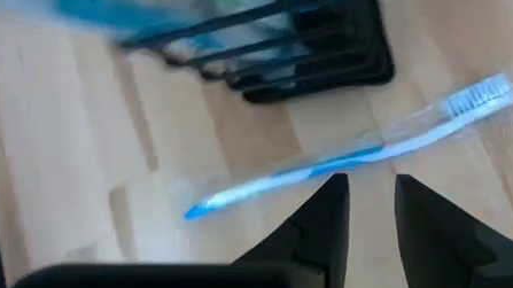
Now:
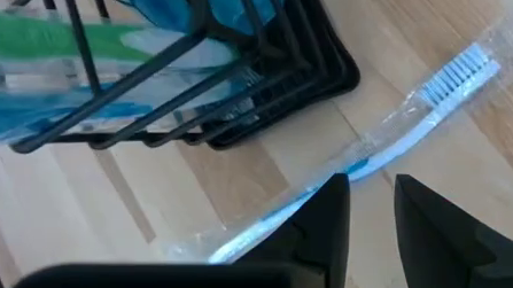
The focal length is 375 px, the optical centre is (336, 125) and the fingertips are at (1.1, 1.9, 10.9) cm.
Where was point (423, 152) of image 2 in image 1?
[431, 154]
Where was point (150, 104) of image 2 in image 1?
[224, 45]
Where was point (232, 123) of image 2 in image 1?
[270, 83]
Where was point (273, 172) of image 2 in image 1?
[290, 137]
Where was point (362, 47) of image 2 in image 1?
[402, 51]
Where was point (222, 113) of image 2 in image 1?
[264, 72]
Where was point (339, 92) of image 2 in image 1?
[371, 83]
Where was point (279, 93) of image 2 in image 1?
[319, 70]
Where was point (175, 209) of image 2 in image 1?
[185, 147]
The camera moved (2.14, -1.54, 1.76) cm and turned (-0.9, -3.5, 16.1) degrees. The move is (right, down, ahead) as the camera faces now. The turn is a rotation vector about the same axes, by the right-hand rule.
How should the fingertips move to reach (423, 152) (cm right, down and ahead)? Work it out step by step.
In image 1: (431, 154)
Lens distortion: small
Without the rotation = (431, 154) rotated by (0.9, 3.5, -16.1) degrees = (459, 117)
Disparity in x = 459 − 423 = 36 px
Pixels from centre = 459 − 336 = 123 px
Depth = (focal length × move right − pixels from centre × move ahead) ÷ disparity = (375 × 2.14 − 123 × 1.76) ÷ 36 = (802.5 − 216.48) ÷ 36 = 586.02 ÷ 36 = 16.3 cm
Right of the camera = (x − centre x) × depth ÷ focal length = (423 − 336) × 16.3 ÷ 375 = 3.8 cm
Down from the camera = (y − centre y) × depth ÷ focal length = (152 − 125) × 16.3 ÷ 375 = 1.2 cm
From the fingertips = (right, down, depth) − fingertips = (3.8, 1.2, 16.3) − (1.1, 1.9, 10.9) = (2.7, -0.7, 5.4) cm
Would the fingertips close on that exact spot? no
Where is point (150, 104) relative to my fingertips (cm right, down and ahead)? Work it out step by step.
In image 1: (224, 45)
Lens distortion: small
Without the rotation = (224, 45) rotated by (0.9, 3.5, -16.1) degrees = (230, 71)
Disparity in x = 230 − 150 = 80 px
Pixels from centre = 230 − 336 = -106 px
Depth = (focal length × move right − pixels from centre × move ahead) ÷ disparity = (375 × 2.14 − (-106) × 1.76) ÷ 80 = (802.5 − (-186.56)) ÷ 80 = 989.06 ÷ 80 = 12.4 cm
Right of the camera = (x − centre x) × depth ÷ focal length = (150 − 336) × 12.4 ÷ 375 = -6.2 cm
Down from the camera = (y − centre y) × depth ÷ focal length = (104 − 125) × 12.4 ÷ 375 = -0.7 cm
From the fingertips = (right, down, depth) − fingertips = (-6.2, -0.7, 12.4) − (1.1, 1.9, 10.9) = (-7.3, -2.6, 1.5) cm
Would the fingertips close on that exact spot? no
